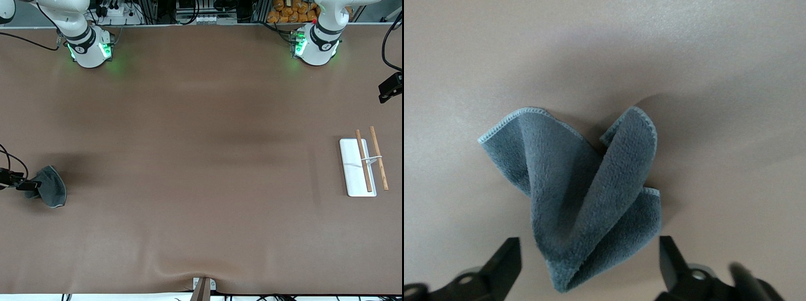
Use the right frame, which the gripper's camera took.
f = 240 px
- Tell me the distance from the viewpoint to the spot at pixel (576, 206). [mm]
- roughly 176 millimetres
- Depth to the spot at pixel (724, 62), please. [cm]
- roughly 17.8 centimetres
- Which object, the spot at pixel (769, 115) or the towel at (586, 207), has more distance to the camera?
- the spot at pixel (769, 115)
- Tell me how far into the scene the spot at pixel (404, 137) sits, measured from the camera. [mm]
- roughly 242 millimetres
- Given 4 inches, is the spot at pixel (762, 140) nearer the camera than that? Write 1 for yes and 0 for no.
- 0
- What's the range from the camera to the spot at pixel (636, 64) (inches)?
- roughly 7.4 inches
